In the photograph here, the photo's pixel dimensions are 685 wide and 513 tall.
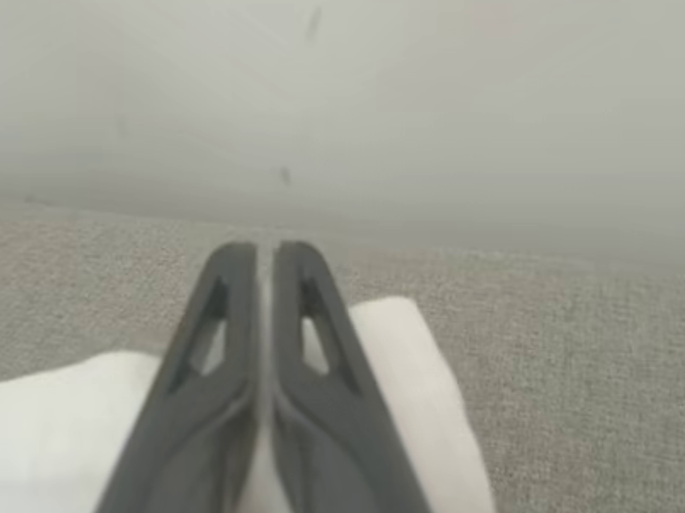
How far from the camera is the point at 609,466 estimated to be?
0.170 meters

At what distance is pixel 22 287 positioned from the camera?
0.645 feet

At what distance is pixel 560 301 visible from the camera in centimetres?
19.7

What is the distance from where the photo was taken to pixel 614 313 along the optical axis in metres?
0.195

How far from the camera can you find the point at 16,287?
196mm

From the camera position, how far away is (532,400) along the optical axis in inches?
7.06

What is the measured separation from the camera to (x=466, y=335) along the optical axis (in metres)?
0.191
